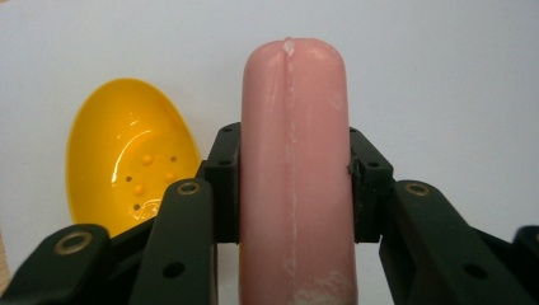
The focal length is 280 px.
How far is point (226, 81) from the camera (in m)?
0.241
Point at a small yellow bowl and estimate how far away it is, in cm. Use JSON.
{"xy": [130, 155], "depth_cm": 18.6}
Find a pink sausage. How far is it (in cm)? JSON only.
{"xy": [295, 172], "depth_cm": 7.8}
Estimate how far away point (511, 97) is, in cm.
24.5
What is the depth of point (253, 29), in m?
0.263
